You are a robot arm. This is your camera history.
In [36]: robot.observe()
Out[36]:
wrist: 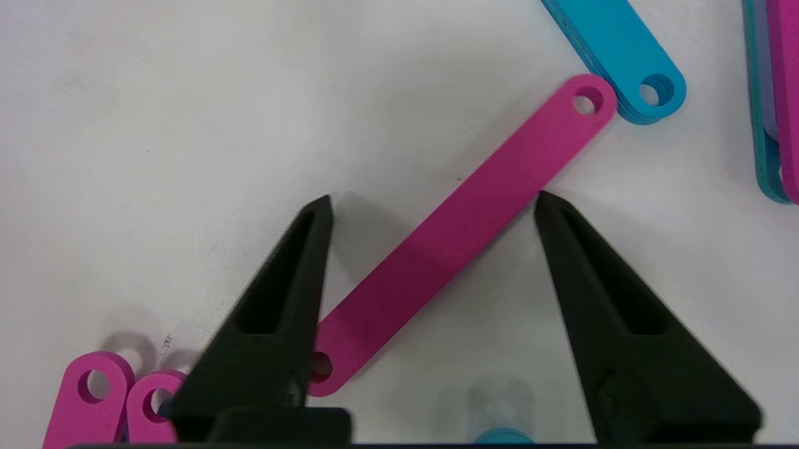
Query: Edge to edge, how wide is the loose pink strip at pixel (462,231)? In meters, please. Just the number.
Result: 0.018
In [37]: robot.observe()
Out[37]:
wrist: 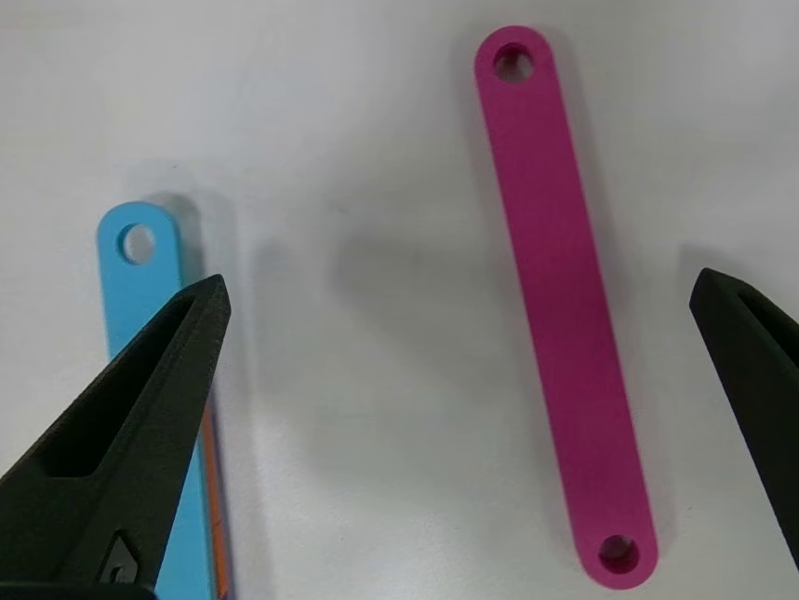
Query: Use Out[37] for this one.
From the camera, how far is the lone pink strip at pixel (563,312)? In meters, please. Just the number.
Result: 0.134
